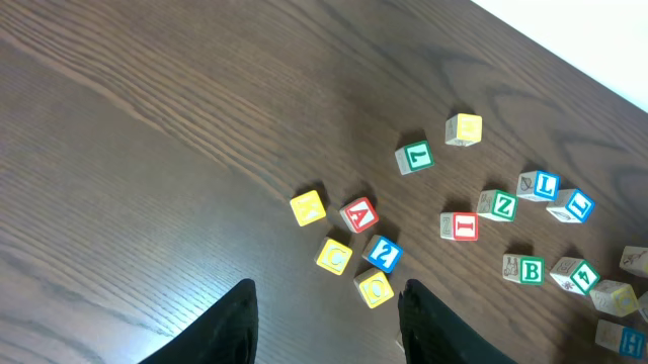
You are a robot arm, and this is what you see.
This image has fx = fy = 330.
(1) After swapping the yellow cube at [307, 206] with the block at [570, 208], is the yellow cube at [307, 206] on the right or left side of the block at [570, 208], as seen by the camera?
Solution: right
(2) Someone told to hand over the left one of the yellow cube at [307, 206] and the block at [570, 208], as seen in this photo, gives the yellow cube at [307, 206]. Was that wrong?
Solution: no
